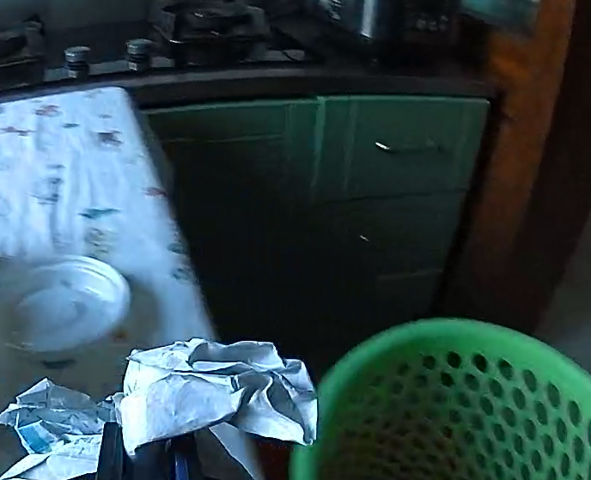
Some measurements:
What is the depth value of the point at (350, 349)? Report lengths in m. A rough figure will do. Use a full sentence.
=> Measured from the camera, the point at (350, 349) is 1.29 m away.
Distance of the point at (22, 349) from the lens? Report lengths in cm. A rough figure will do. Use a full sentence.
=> In camera coordinates, the point at (22, 349) has a depth of 29 cm.
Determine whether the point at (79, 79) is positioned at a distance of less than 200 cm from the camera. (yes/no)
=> Yes
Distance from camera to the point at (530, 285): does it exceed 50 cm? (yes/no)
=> Yes
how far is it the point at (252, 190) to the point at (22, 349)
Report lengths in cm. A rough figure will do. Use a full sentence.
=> The 3D distance between the point at (252, 190) and the point at (22, 349) comes to 67 cm.
